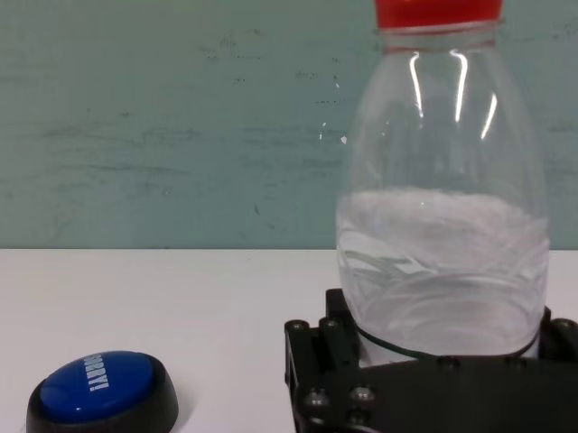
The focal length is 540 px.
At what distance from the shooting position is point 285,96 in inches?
23.32

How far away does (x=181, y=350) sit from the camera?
0.436 m

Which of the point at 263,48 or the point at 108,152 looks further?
the point at 108,152

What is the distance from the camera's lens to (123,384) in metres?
0.317

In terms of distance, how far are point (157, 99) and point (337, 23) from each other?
0.216 m

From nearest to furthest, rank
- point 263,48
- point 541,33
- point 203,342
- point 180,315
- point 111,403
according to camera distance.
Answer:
1. point 111,403
2. point 203,342
3. point 180,315
4. point 541,33
5. point 263,48

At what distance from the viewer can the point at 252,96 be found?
1.964 feet

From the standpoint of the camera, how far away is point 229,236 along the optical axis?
656 mm

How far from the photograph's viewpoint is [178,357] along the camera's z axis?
425 mm

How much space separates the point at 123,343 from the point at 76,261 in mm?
240

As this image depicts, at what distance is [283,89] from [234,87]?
0.178 ft

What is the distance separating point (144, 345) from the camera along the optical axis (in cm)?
44.8

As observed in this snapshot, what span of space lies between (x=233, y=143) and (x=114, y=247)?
210mm

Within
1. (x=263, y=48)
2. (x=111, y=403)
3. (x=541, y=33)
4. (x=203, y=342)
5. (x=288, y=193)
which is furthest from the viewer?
(x=288, y=193)

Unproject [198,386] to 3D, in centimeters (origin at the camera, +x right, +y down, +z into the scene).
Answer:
(-6.9, 11.4, 38.4)

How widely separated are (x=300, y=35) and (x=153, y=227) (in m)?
0.286

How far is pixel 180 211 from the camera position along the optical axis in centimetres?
65.6

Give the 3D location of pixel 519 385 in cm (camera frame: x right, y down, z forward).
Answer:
(4.7, 3.4, 11.7)

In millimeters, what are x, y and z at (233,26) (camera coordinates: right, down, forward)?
(-67, -208, 579)

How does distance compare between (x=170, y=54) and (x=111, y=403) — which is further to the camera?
(x=170, y=54)

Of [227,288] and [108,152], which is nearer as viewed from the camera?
[227,288]

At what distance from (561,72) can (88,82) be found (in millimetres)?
502

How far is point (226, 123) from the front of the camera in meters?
0.613
